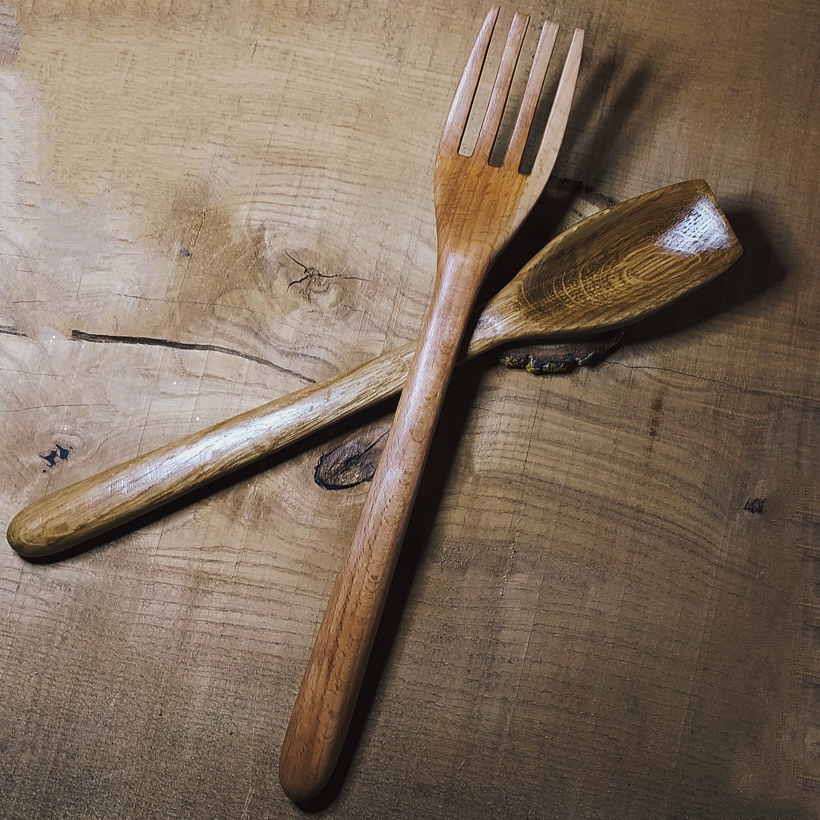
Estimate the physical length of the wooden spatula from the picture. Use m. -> 0.289
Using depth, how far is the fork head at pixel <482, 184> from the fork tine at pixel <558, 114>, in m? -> 0.038
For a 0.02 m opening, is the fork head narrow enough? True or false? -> False
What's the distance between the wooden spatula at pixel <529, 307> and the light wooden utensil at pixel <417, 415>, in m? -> 0.061
